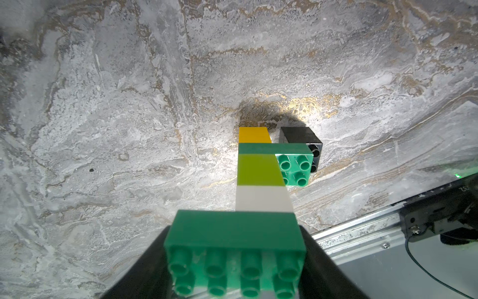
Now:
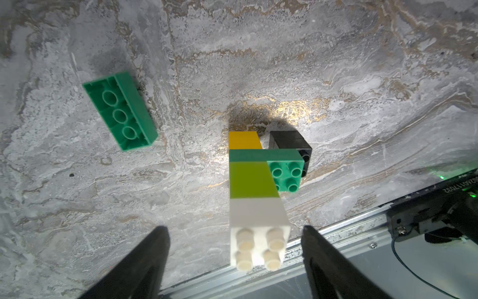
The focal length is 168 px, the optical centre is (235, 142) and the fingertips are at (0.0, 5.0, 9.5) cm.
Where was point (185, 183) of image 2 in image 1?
[198, 178]
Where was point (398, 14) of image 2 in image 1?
[410, 9]
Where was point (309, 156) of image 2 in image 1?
[319, 152]
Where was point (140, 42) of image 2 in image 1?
[158, 43]
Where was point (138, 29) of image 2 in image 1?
[157, 30]
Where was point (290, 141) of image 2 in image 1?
[300, 136]
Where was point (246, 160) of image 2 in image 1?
[255, 153]
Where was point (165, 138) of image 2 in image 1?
[179, 134]
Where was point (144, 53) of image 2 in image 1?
[162, 53]
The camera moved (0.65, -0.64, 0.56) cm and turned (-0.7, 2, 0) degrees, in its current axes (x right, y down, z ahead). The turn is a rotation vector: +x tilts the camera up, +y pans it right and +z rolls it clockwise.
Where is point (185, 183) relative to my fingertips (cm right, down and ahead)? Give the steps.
Match in image 1: (198, 178)
Lens distortion: small
Corrected for the turn = (198, 178) rotated by (0.7, -2, 0) degrees = (192, 176)
Parallax in x = 192 - 185 = 7 px, too small to triangulate
Depth by eye ≈ 21.8 cm
Right of the camera ≈ -6.5 cm
Down from the camera ≈ 5.0 cm
From the fingertips = (right, down, depth) - fingertips = (-6.5, 5.0, 21.8) - (0.0, 5.0, 9.5) = (-6.5, 0.0, 12.3) cm
Between the fingers? no
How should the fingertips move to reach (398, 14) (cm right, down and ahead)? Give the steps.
Match in image 1: (410, 9)
Lens distortion: small
Corrected for the turn = (410, 9) rotated by (0.7, -2, 0) degrees = (400, 10)
Parallax in y = 10 - 14 = -4 px, too small to triangulate
Depth by eye ≈ 14.9 cm
Right of the camera ≈ 14.6 cm
Down from the camera ≈ -10.7 cm
From the fingertips = (right, down, depth) - fingertips = (14.6, -10.7, 14.9) - (0.0, 5.0, 9.5) = (14.6, -15.7, 5.4) cm
Between the fingers? no
